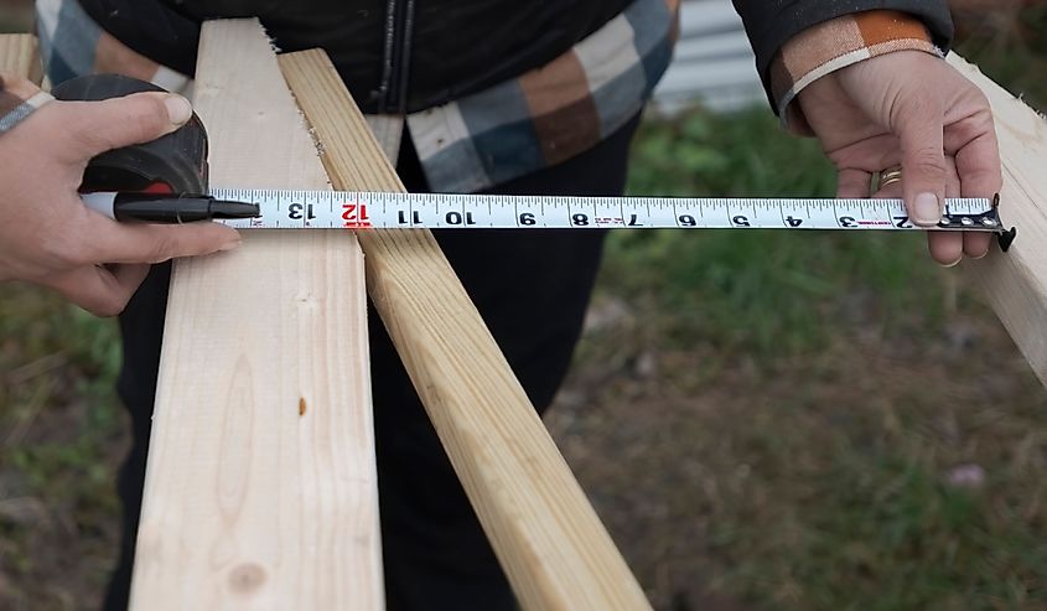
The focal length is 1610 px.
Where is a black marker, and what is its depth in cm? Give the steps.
Location: (166, 207)
Edges: (83, 202), (260, 211)
Size in pixels = sqrt((260 - 83)^2 + (211 - 202)^2) = 177 px
Physical size ≈ 8.0 cm
Distance = focal length * physical size / size in pixels = 1610 * 8.0 / 177 = 72.8 cm
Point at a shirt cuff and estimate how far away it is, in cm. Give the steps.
Location: (839, 53)
Edges: (771, 88), (916, 17)
Size in pixels = sqrt((916 - 771)^2 + (88 - 17)^2) = 161 px
Physical size ≈ 8.1 cm
Distance = focal length * physical size / size in pixels = 1610 * 8.1 / 161 = 81.0 cm
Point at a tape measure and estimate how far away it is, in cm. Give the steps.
Location: (425, 208)
Edges: (91, 171), (1012, 238)
Size in pixels = sqrt((1012 - 91)^2 + (238 - 171)^2) = 923 px
Physical size ≈ 45.1 cm
Distance = focal length * physical size / size in pixels = 1610 * 45.1 / 923 = 78.7 cm
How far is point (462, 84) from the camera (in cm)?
86.1
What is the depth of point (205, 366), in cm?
69.8
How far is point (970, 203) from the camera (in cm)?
79.9
